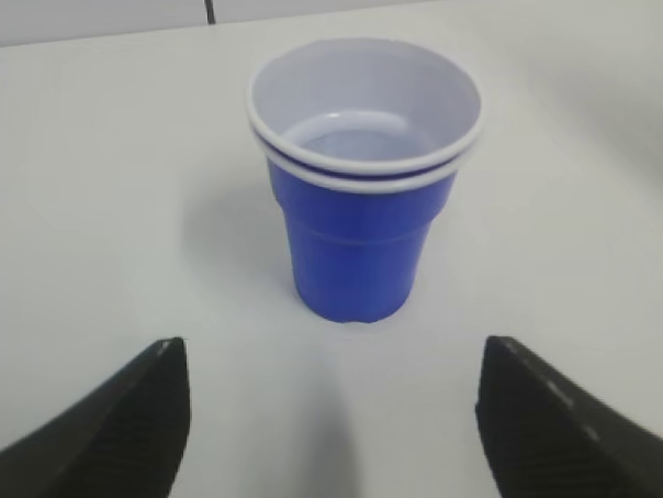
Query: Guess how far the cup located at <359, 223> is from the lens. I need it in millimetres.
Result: Roughly 160 mm.
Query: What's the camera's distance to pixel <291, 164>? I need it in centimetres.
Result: Roughly 14.7 cm.
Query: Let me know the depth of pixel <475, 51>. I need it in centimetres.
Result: Roughly 35.6 cm.
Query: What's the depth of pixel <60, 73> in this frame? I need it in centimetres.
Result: Roughly 33.4 cm.
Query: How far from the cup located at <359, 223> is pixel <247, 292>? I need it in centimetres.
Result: Roughly 7.8 cm.
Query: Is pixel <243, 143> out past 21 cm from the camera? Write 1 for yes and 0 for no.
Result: 1
